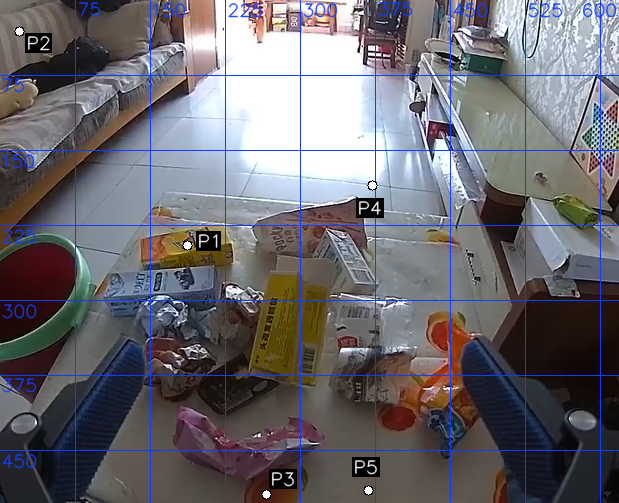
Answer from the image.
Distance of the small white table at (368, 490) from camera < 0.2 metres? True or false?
false
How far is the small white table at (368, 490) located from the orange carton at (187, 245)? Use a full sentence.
A straight line from the small white table at (368, 490) to the orange carton at (187, 245) would be 0.393 metres long.
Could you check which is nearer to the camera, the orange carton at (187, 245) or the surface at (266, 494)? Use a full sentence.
Comparing how far the orange carton at (187, 245) and the surface at (266, 494) are from the camera, the nearer is the surface at (266, 494).
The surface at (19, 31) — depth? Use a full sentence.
The camera is separated from the surface at (19, 31) by 1.300 metres.
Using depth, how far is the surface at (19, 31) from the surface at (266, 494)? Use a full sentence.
Taking depth into account, the surface at (19, 31) and the surface at (266, 494) are 2.206 metres apart.
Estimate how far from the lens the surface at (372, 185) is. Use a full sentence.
The surface at (372, 185) has a depth from the camera of 1.596 metres.
